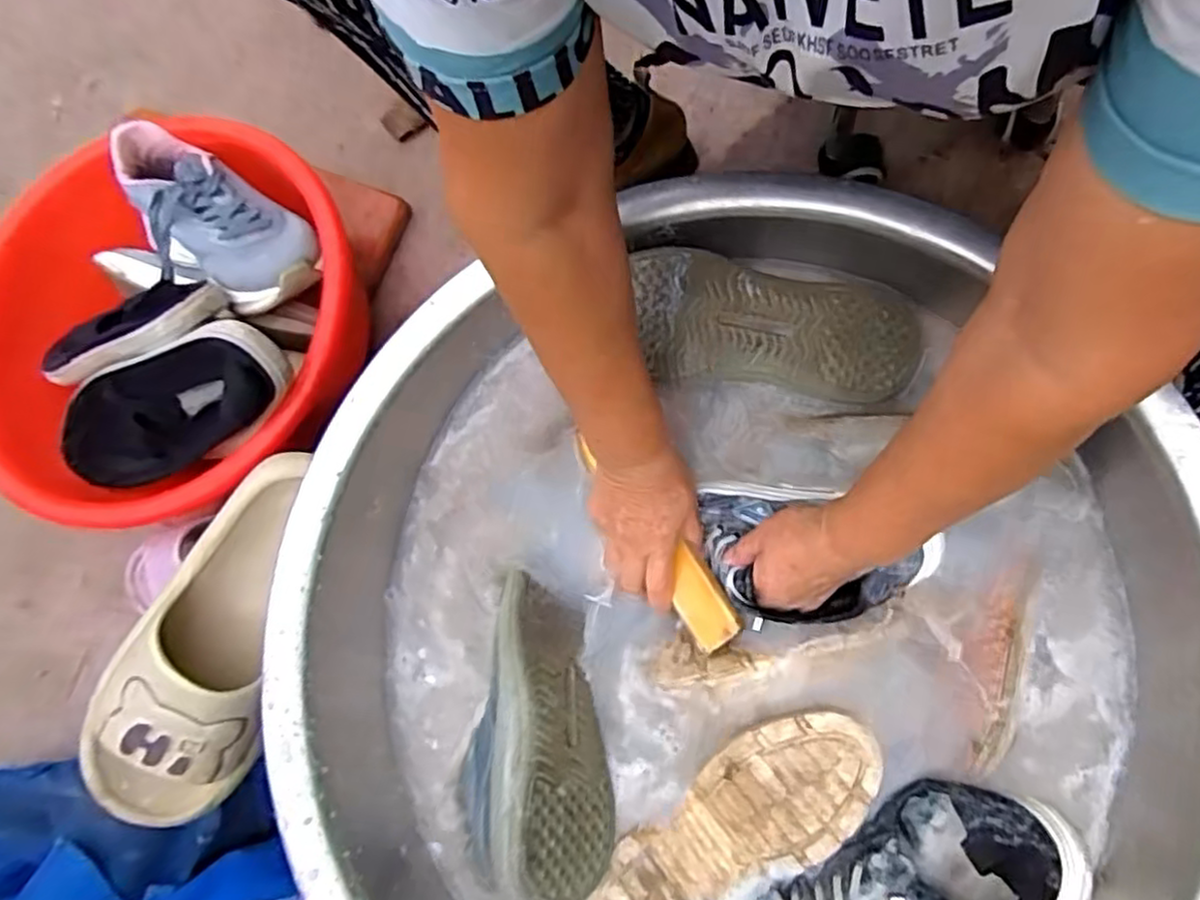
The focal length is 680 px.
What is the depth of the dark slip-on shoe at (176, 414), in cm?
58.5
